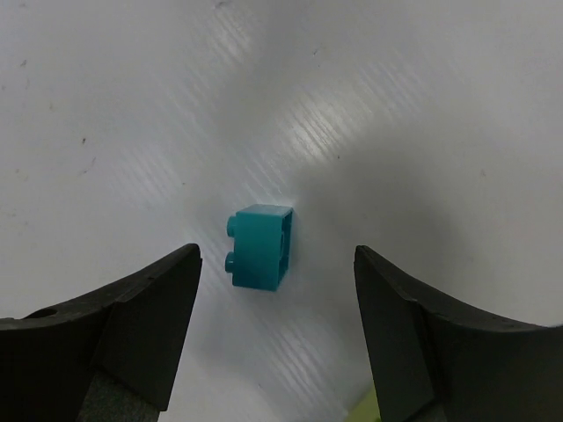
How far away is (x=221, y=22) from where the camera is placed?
6.36 inches

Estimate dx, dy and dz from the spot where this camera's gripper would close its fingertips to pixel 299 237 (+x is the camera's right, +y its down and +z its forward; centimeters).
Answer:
(1.1, -0.5, 1.8)

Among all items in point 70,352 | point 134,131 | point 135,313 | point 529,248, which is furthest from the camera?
point 134,131

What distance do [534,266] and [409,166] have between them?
7.2cm

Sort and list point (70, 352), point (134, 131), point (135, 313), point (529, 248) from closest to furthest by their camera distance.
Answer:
1. point (70, 352)
2. point (135, 313)
3. point (529, 248)
4. point (134, 131)

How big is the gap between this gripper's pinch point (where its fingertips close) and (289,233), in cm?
1.7

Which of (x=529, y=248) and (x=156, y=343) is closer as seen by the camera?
(x=156, y=343)

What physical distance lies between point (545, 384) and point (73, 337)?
7.7 cm

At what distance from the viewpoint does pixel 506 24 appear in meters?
0.144

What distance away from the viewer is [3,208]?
19.1 cm

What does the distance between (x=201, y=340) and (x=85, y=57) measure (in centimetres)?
15.8

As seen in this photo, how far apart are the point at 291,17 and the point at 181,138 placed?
0.077 meters

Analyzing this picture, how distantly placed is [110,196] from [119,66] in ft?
0.217

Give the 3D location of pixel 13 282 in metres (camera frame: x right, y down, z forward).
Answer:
(-0.158, 0.043, 0.196)

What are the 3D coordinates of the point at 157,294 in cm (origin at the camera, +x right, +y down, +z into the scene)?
(-4.0, 2.6, 10.4)

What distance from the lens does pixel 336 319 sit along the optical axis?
0.169m

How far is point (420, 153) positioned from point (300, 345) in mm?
110

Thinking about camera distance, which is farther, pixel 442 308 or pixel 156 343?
pixel 156 343

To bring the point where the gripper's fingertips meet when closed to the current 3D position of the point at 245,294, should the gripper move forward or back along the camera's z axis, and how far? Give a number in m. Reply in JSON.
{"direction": "forward", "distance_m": 0.026}

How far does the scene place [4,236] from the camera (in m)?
0.193

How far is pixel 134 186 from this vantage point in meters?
0.178

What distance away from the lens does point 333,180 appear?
0.532ft

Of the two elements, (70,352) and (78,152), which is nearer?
(70,352)

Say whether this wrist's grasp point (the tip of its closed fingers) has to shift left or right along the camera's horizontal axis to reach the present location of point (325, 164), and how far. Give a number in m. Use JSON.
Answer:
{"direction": "right", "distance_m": 0.023}

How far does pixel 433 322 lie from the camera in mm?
70

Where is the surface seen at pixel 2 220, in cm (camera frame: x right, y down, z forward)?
(-16.2, 0.7, 19.2)

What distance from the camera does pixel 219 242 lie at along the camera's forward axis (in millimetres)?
174
